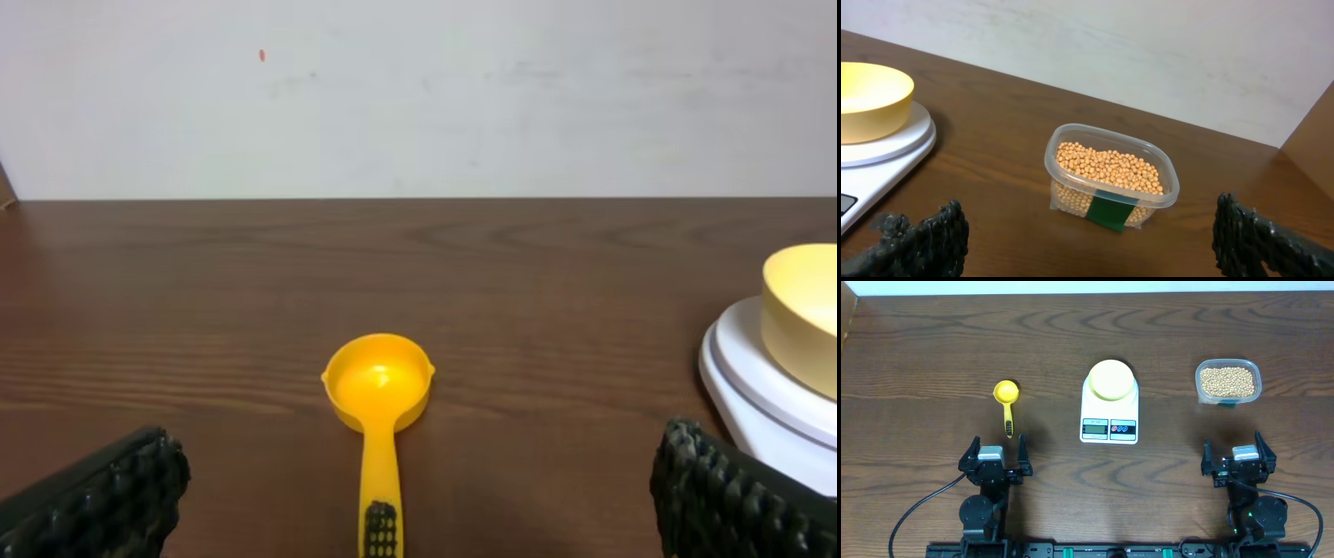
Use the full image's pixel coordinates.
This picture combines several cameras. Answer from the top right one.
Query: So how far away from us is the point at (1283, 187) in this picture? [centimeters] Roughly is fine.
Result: 49
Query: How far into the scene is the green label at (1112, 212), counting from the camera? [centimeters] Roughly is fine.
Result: 28
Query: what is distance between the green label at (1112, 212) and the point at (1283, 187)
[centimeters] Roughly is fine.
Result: 42
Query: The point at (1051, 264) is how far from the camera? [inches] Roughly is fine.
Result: 10
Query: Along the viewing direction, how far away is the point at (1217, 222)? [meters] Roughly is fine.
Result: 0.09
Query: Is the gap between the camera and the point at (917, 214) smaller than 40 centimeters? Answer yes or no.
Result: Yes
